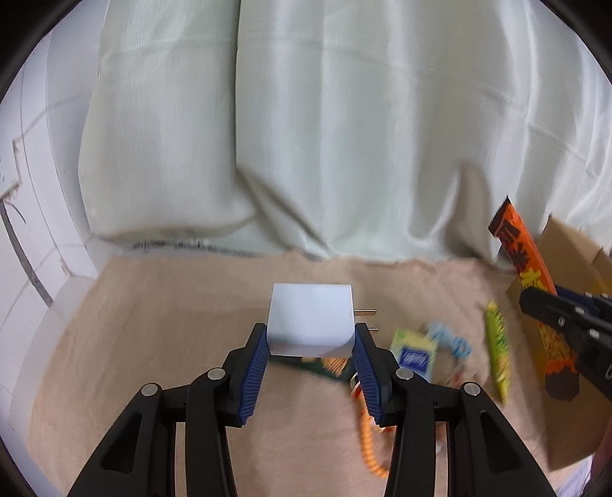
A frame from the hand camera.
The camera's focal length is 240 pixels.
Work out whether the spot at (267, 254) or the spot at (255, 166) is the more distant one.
the spot at (267, 254)
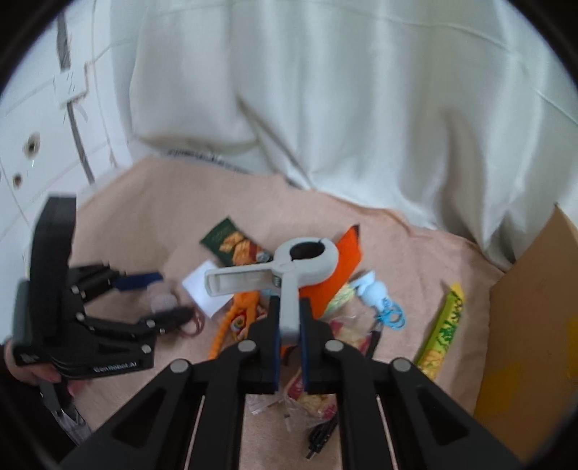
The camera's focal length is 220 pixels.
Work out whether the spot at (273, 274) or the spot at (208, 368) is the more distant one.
the spot at (273, 274)
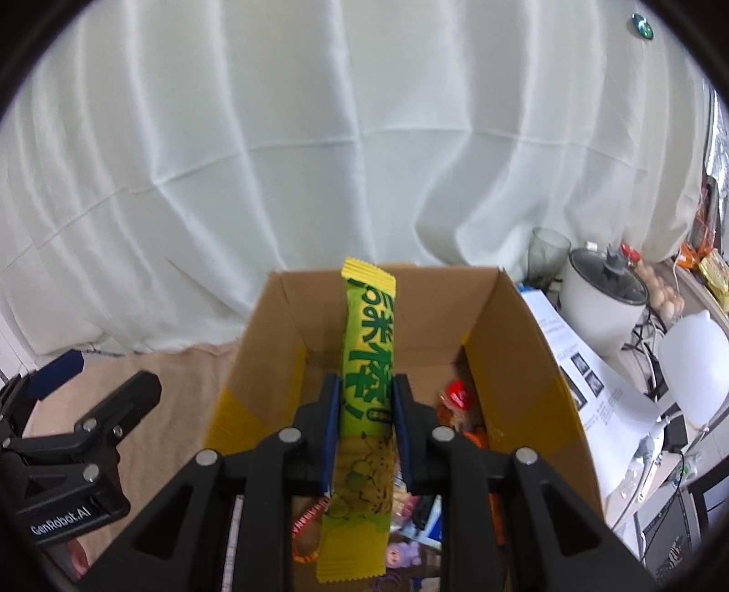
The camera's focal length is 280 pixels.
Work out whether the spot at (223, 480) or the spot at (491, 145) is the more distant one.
the spot at (491, 145)
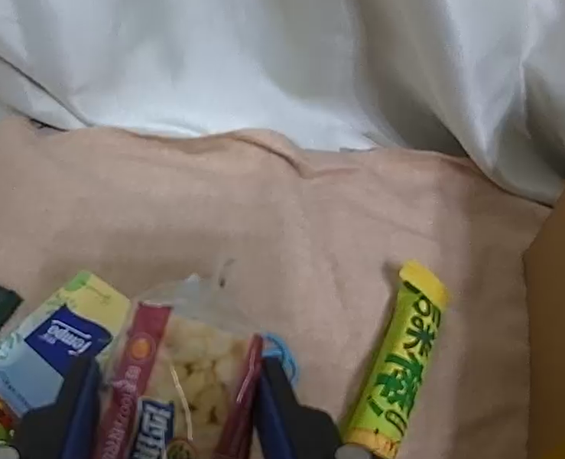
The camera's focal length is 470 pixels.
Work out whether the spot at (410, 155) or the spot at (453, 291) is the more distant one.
the spot at (410, 155)
